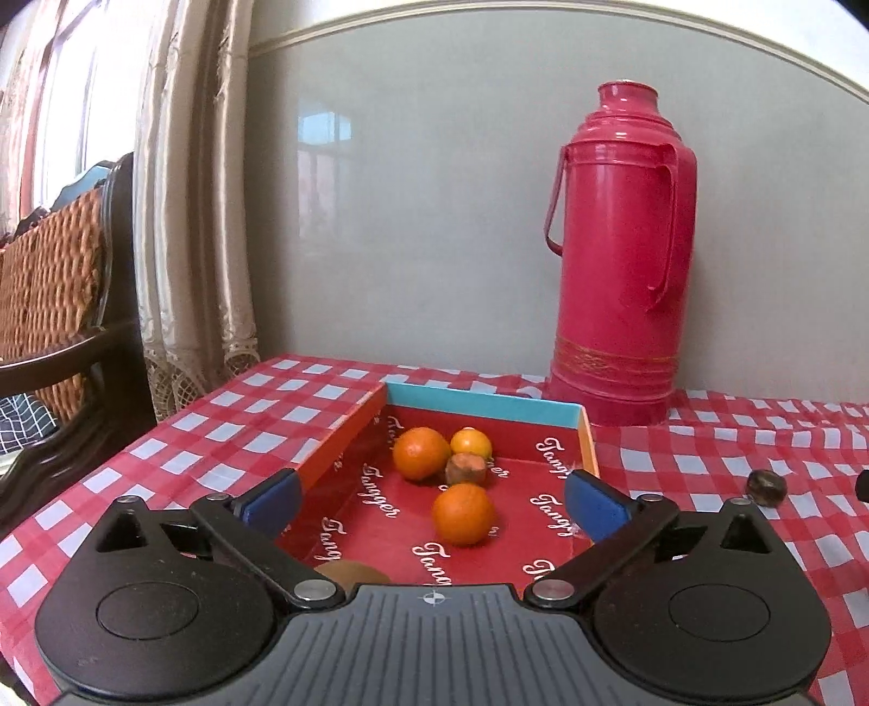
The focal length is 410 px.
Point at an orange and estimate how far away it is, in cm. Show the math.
Position in the image: (463, 511)
Edges: (436, 530), (490, 500)
Span in the image = √((490 − 436)² + (530 − 500)²) = 62 px
Physical span ≈ 3.7 cm
Distance = focal length × physical span ÷ span in the image = 410 × 3.7 ÷ 62 = 24.5 cm
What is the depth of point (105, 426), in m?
0.547
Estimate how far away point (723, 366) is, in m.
0.470
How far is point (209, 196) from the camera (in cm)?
50.8
